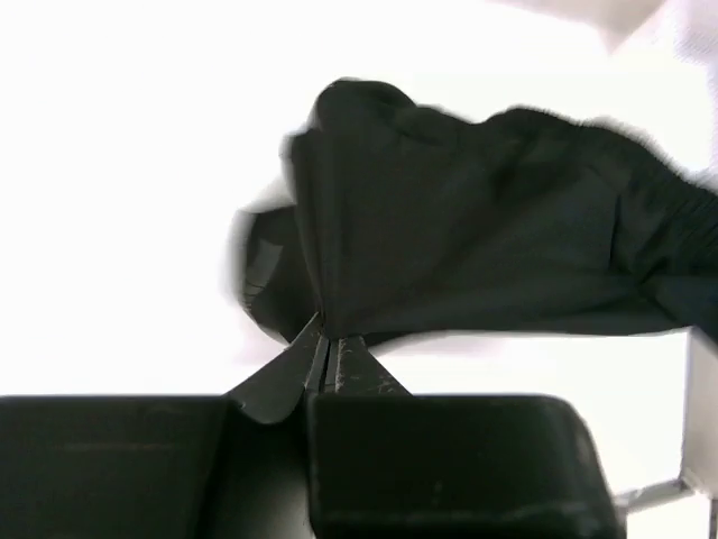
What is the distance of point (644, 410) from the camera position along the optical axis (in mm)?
675

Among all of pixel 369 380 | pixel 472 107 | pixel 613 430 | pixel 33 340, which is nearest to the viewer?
pixel 369 380

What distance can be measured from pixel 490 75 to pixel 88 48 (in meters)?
0.431

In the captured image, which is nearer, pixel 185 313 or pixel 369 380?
pixel 369 380

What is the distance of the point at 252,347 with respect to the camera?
18.11 inches

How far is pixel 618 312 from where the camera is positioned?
0.297 metres

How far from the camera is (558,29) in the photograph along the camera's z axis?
561 mm

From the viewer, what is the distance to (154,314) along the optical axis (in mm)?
426

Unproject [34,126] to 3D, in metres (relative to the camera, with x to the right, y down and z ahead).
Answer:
(-0.276, -0.129, 0.381)

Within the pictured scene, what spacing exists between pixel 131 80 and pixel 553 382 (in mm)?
618

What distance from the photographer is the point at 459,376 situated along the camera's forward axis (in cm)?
55.0

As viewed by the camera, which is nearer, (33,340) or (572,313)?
(572,313)

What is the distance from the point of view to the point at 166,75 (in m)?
0.413

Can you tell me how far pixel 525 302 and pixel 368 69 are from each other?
1.036ft

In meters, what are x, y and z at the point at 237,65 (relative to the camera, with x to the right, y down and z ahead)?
(-0.112, -0.206, 0.433)

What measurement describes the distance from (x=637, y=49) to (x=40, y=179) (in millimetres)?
748

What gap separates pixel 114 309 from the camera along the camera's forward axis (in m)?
0.414

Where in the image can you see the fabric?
(471, 236)
